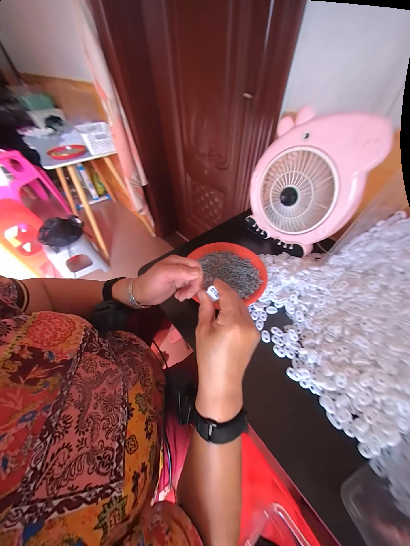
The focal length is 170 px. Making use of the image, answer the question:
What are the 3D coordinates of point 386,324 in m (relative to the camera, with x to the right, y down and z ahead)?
(0.307, 0.087, 0.295)

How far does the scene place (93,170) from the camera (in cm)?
198.2

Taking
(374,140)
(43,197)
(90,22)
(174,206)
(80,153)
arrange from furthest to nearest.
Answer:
1. (43,197)
2. (174,206)
3. (80,153)
4. (90,22)
5. (374,140)

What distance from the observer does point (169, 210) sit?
1.643 meters

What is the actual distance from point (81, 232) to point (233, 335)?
140.1 centimetres

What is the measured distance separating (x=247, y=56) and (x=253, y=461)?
3.977 ft

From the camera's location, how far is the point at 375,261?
1.107ft

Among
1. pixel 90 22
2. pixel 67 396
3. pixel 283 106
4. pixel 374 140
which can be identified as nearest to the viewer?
pixel 67 396

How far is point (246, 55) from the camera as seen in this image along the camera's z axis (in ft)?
1.887

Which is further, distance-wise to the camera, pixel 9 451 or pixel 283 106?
pixel 283 106

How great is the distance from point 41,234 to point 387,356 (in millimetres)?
1591

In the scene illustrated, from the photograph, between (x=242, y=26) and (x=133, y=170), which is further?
(x=133, y=170)

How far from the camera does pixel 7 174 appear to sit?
57.73 inches

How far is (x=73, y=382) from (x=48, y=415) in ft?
0.107

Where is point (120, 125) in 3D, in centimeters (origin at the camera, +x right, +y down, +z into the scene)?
(-45.1, -78.6, 92.4)

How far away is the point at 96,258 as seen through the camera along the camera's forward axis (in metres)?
1.280

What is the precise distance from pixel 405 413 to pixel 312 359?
0.122 meters

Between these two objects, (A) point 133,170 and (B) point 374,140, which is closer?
(B) point 374,140

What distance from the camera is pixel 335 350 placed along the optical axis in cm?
29.6

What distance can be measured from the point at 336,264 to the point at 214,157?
0.831 m

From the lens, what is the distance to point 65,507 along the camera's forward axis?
0.428 ft

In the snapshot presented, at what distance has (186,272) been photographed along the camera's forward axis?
0.861 feet

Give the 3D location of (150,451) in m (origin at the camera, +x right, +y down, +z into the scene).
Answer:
(-0.064, 0.212, 0.206)
